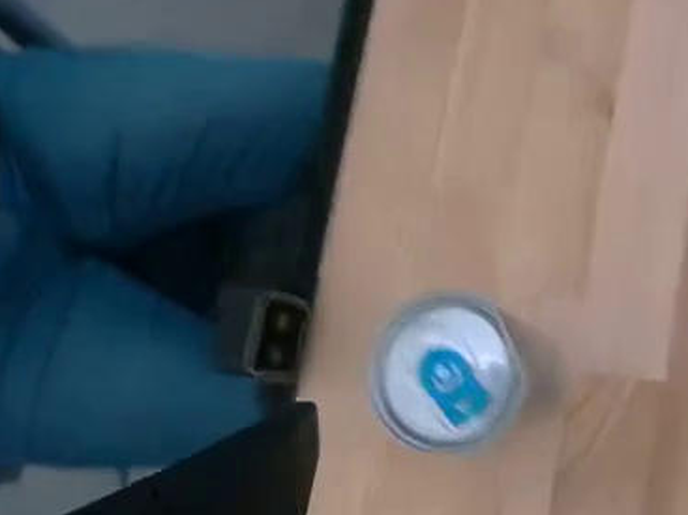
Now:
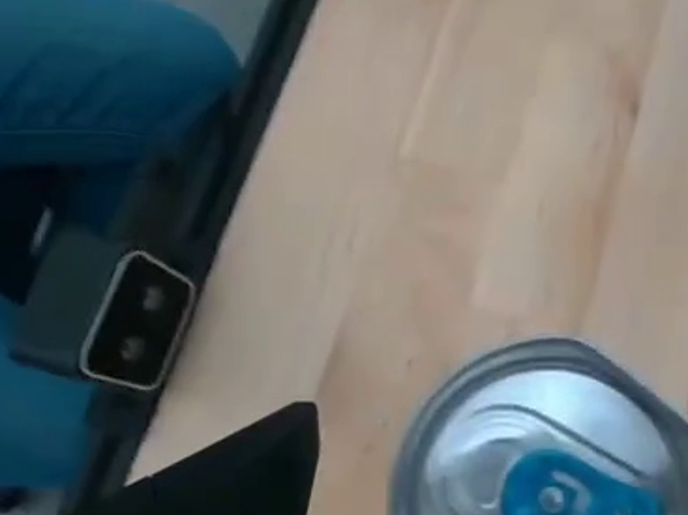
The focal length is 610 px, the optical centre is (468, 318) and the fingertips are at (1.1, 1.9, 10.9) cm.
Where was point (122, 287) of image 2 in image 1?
[267, 319]
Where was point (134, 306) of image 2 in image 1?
[274, 327]
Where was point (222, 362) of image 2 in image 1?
[332, 351]
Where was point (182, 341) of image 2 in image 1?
[304, 341]
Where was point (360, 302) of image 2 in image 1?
[420, 297]
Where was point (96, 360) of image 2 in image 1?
[257, 365]
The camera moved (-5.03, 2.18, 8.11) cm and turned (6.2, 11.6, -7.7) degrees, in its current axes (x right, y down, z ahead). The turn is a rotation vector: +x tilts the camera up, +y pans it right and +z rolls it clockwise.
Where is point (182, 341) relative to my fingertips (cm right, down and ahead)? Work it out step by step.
Match in image 1: (304, 341)
Lens distortion: small
Corrected for the turn = (304, 341) rotated by (-6.2, -11.6, 7.7) degrees = (154, 379)
Shift in y = 379 - 341 = 38 px
Pixels from centre = 379 - 318 = 61 px
Depth = (focal length * move down - pixels from centre * move ahead) / shift = (610 * 2.18 - 61 * 8.11) / 38 = (1329.8 - 494.71) / 38 = 835.09 / 38 = 22.0 cm
Right of the camera = (x - centre x) * depth / focal length = (182 - 468) * 22.0 / 610 = -10.3 cm
Down from the camera = (y - centre y) * depth / focal length = (341 - 318) * 22.0 / 610 = 0.8 cm
Offset = (right, down, depth) - fingertips = (-10.3, 0.8, 22.0) - (1.1, 1.9, 10.9) = (-11.4, -1.1, 11.1) cm
Between the fingers? no
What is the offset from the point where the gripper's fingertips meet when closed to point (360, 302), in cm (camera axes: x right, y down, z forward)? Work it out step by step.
Match in image 1: (420, 297)
Lens distortion: small
Corrected for the turn = (420, 297) rotated by (-6.2, -11.6, 7.7) degrees = (291, 349)
Shift in x = 291 - 360 = -69 px
Pixels from centre = 291 - 468 = -177 px
Depth = (focal length * move right - pixels from centre * move ahead) / shift = (610 * (-5.03) - (-177) * 8.11) / (-69) = (-3068.3 - (-1435.47)) / (-69) = -1632.83 / (-69) = 23.7 cm
Right of the camera = (x - centre x) * depth / focal length = (360 - 468) * 23.7 / 610 = -4.2 cm
Down from the camera = (y - centre y) * depth / focal length = (302 - 318) * 23.7 / 610 = -0.6 cm
Offset = (right, down, depth) - fingertips = (-4.2, -0.6, 23.7) - (1.1, 1.9, 10.9) = (-5.3, -2.5, 12.8) cm
Between the fingers? no
